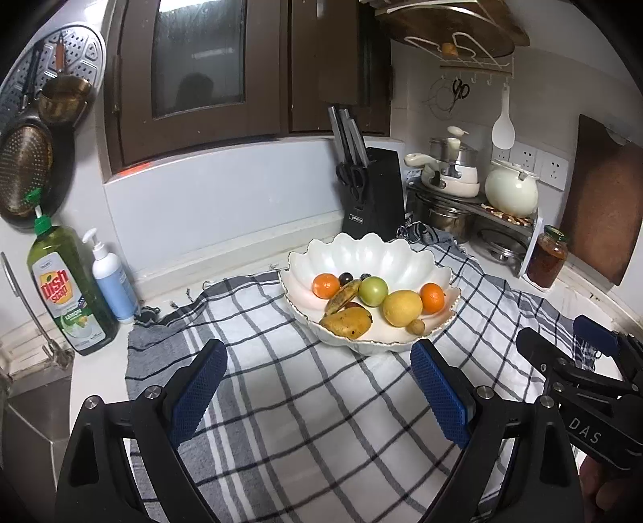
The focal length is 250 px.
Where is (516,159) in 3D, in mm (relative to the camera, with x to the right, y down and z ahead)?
(579, -333, 493)

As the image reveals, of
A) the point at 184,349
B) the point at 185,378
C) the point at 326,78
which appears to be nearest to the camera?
the point at 185,378

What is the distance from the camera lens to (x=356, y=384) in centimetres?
29.2

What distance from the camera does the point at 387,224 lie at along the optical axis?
1.902 ft

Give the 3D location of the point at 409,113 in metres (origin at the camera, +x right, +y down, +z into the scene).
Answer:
(0.279, -0.489, 0.606)

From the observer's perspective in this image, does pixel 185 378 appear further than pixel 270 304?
No

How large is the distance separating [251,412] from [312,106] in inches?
25.00

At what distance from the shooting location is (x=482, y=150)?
0.575 m

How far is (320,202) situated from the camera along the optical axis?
591 mm

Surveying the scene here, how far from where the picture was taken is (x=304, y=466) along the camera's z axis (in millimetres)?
202

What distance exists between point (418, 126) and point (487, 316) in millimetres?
600

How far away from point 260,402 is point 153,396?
23.5 cm

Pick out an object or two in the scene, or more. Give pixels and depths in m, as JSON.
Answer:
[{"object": "worktop", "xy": [237, 266], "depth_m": 0.519}, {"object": "knife block", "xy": [373, 193], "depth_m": 0.505}]

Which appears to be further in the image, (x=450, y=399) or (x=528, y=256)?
(x=528, y=256)

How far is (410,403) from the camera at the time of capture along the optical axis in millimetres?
262

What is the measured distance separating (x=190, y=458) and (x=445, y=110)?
947 mm

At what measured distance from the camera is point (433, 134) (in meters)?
0.635

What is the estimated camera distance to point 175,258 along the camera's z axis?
0.443 m
